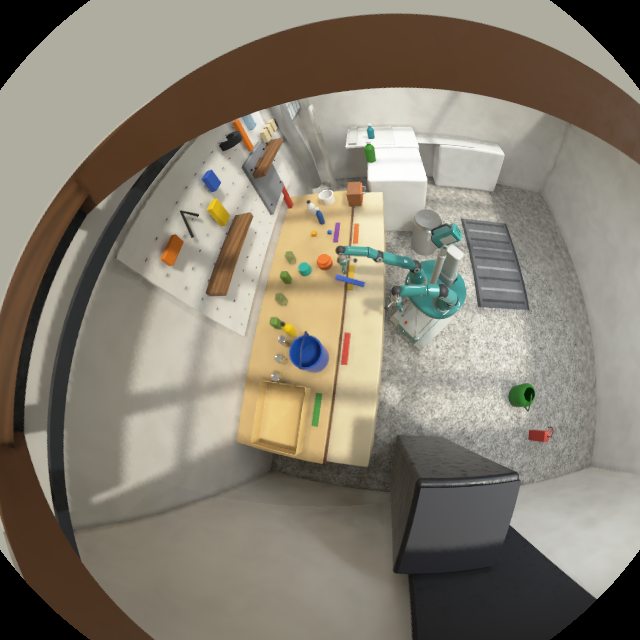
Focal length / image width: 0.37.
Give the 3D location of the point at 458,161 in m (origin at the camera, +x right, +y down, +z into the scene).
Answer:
(2.120, -2.426, 2.629)

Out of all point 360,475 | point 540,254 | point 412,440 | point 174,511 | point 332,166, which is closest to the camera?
point 174,511

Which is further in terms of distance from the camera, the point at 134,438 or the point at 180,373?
the point at 180,373

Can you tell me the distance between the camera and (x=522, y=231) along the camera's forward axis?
8.425 ft

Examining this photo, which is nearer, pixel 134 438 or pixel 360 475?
pixel 134 438

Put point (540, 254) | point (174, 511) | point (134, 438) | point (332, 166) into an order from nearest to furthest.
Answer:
point (134, 438) → point (174, 511) → point (540, 254) → point (332, 166)

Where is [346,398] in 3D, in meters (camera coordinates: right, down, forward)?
(0.199, 0.591, 1.714)

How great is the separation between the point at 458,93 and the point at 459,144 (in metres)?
0.820

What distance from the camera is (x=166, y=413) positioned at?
113.7 centimetres

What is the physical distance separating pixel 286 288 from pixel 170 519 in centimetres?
207.8

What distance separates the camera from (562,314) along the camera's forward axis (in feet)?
6.648

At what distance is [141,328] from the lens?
1.002m

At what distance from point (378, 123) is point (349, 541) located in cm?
470.1

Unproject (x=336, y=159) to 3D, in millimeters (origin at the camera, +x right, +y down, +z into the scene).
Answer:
(282, -2746, 3418)

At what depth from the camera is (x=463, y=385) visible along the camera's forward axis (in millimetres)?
2210

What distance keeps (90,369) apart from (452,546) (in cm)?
178.4

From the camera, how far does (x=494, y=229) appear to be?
2.693 m

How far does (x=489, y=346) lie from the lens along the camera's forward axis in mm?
2257

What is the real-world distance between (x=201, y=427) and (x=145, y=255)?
46.89 inches

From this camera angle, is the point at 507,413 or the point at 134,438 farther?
the point at 507,413

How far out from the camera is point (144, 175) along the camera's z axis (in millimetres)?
468

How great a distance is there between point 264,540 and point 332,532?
0.489m

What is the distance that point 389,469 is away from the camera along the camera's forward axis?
2.109 metres
